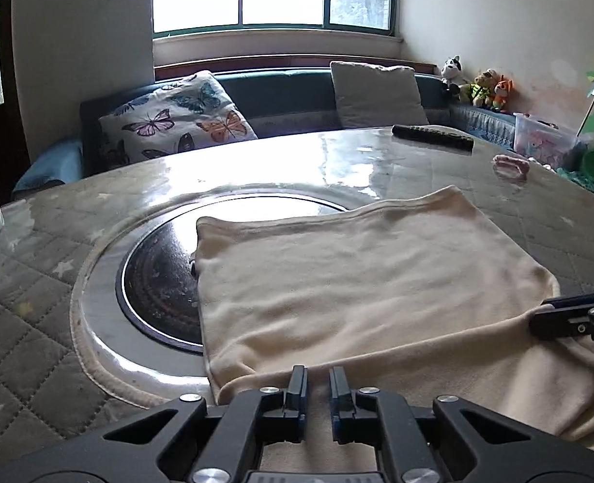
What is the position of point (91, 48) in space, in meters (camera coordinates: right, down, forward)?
(-1.074, -1.043, 1.458)

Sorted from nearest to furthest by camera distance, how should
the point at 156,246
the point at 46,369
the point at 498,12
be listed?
the point at 46,369, the point at 156,246, the point at 498,12

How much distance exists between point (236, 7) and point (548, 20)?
2140 millimetres

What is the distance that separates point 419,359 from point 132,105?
5.449 ft

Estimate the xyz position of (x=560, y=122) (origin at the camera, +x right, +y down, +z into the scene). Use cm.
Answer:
(156.2, -78.2, 166.3)

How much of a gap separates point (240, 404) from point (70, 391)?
0.16 meters

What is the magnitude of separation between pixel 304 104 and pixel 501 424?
2.06 m

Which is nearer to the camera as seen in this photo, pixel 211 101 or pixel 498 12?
pixel 211 101

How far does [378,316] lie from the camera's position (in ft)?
0.75

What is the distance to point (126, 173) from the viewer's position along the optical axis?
0.51 metres

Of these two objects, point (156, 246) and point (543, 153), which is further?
point (543, 153)

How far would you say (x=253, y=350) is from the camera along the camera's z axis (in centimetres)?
20.1

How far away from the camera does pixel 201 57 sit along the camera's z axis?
222.8 cm

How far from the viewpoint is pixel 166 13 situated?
2103mm

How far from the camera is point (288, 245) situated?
313 mm

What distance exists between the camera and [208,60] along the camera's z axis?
2000 mm

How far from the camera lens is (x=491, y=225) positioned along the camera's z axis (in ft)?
1.07

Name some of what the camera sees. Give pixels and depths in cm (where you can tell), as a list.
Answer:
- round quilted grey table (24, 325): 22.3 cm
- pink looped band (511, 167)
- black circular hotplate (160, 281): 27.7 cm
